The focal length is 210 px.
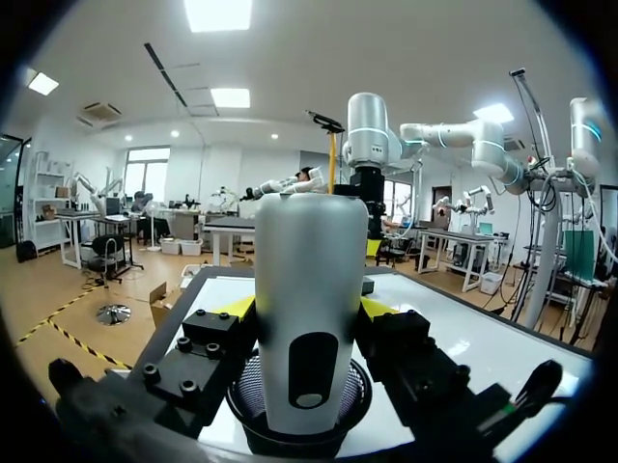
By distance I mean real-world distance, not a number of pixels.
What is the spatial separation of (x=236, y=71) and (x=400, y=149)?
8.186 feet

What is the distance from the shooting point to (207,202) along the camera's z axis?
4.69m

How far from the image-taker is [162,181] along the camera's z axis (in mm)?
4391

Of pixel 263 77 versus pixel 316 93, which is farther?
pixel 316 93

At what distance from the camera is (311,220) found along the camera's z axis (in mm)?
81

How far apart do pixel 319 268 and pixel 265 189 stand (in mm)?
1693

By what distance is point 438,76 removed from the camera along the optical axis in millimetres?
1538

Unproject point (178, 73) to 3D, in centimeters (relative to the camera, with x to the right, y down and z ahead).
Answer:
(-166.6, -194.2, 165.0)

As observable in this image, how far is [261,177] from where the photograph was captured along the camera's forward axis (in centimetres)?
500.5

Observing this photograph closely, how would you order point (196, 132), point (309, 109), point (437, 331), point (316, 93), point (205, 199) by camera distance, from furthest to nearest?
point (205, 199) → point (196, 132) → point (309, 109) → point (316, 93) → point (437, 331)

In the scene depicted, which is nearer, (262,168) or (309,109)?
(309,109)

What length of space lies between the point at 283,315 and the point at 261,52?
248.6 centimetres

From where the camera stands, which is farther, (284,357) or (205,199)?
(205,199)

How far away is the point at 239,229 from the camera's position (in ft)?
4.95

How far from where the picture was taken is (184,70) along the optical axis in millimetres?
1638

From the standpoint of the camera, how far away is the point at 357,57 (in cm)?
160.8

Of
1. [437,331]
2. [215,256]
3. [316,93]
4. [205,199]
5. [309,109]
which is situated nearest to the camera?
[437,331]

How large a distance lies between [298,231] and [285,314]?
37 millimetres

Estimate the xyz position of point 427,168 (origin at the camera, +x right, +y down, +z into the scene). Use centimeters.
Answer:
(362.0, -174.4, 530.9)

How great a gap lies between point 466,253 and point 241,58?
452.2 centimetres

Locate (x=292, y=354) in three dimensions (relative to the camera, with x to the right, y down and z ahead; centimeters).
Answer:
(-0.7, 5.9, 7.9)

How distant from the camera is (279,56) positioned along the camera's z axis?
167.4 centimetres
